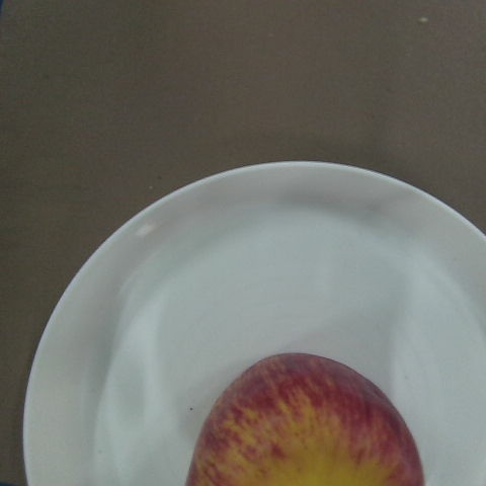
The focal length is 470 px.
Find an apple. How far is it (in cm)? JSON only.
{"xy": [301, 420], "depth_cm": 12.1}
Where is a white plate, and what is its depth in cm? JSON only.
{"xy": [332, 260], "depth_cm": 17.3}
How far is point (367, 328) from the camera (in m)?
0.173
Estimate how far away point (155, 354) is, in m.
0.171
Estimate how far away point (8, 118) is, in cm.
17.7
